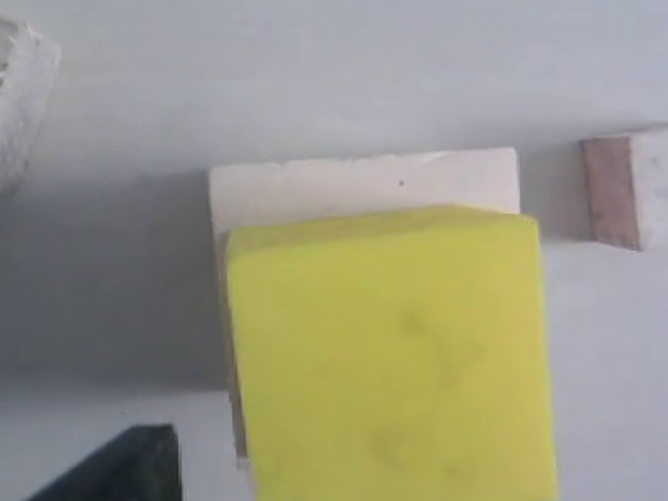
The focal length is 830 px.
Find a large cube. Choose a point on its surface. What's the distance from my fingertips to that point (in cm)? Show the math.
Where the fingertips would meet: pixel (442, 490), depth ≈ 12.0 cm
Large cube: pixel (391, 328), depth ≈ 15.5 cm
Forward = object depth − fingertip depth = 15.5 − 12.0 = 3.5 cm
Right of the fingertips ≈ -0.9 cm
Down from the fingertips ≈ -2.1 cm
Straight-line distance = √(forward² + right² + down²) = √(3.5² + (-0.9)² + (-2.1)²) = 4.2 cm
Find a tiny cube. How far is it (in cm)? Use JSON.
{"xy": [667, 185], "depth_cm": 27.2}
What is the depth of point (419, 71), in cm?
29.0
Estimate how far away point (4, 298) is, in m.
0.270
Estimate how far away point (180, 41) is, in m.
0.272
